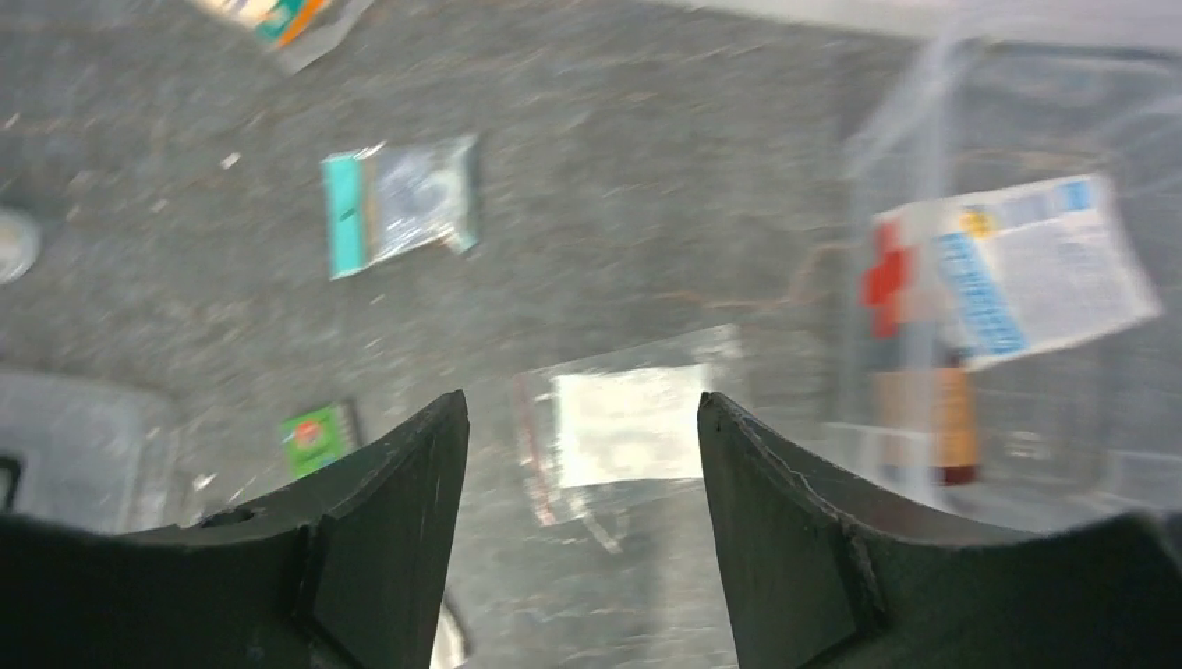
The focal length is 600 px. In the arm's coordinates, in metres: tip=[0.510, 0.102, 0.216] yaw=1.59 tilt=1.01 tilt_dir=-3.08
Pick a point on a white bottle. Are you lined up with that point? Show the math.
White bottle: pixel (27, 236)
Where the gripper would land if it went straight down: (609, 407)
Gap right in the image: about -0.374 m
Gap up in the image: about 0.108 m
Image right, in the arm's axes = (cos(yaw), sin(yaw)) = (cos(1.59), sin(1.59)) = (-0.019, 1.000)
Image up, in the arm's axes = (-sin(yaw), cos(yaw)) = (-1.000, -0.019)
Move = gap right * image right + gap up * image up = -0.374 * (-0.019, 1.000) + 0.108 * (-1.000, -0.019) = (-0.101, -0.376) m
Target = tip + move = (0.510, 0.102) + (-0.101, -0.376) = (0.409, -0.274) m
Length of the move = sqrt((-0.101)^2 + (-0.376)^2) = 0.389 m
Lined up (within 0.02 m)? 0.389 >= 0.02, so no
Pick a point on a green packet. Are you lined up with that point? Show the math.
Green packet: pixel (322, 431)
Where the gripper would land if it went straight down: (609, 407)
Gap right in the image: about -0.163 m
Gap up in the image: about -0.015 m
Image right, in the arm's axes = (cos(yaw), sin(yaw)) = (cos(1.59), sin(1.59)) = (-0.019, 1.000)
Image up, in the arm's axes = (-sin(yaw), cos(yaw)) = (-1.000, -0.019)
Move = gap right * image right + gap up * image up = -0.163 * (-0.019, 1.000) + (-0.015) * (-1.000, -0.019) = (0.018, -0.163) m
Target = tip + move = (0.510, 0.102) + (0.018, -0.163) = (0.528, -0.061) m
Length of the move = sqrt(0.018^2 + (-0.163)^2) = 0.164 m
Lined up (within 0.02 m)? 0.164 >= 0.02, so no
